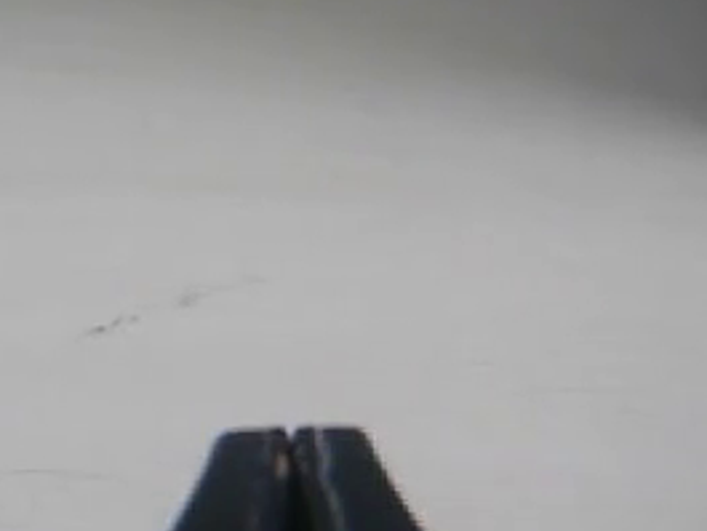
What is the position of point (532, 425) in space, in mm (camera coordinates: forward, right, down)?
(369, 49, 44)

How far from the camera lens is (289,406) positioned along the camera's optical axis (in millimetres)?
362

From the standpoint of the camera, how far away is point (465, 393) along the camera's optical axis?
1.232ft

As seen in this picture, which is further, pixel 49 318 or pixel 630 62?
pixel 630 62

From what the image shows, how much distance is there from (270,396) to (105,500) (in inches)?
2.25

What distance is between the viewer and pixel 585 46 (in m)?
0.540

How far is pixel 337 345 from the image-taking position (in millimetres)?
383

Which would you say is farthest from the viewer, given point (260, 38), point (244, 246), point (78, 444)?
point (260, 38)

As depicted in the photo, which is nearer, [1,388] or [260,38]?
[1,388]

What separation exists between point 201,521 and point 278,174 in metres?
0.352

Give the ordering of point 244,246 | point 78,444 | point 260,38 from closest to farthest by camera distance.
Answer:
point 78,444 → point 244,246 → point 260,38

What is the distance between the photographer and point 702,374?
1.290ft

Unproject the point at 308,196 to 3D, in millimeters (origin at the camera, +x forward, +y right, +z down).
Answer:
(439, -15, -23)

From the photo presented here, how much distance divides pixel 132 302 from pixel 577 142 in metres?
0.184

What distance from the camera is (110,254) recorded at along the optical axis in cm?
40.2

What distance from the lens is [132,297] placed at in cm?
38.9

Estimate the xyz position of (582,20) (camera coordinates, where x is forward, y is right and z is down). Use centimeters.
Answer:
(55.8, 9.7, -10.4)

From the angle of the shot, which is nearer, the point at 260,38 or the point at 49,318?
the point at 49,318

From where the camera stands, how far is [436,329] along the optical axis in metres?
0.395

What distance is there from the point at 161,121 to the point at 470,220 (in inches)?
4.57

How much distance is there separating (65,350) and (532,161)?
0.187m

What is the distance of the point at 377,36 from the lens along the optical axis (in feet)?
1.734

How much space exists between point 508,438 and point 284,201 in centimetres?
11.7
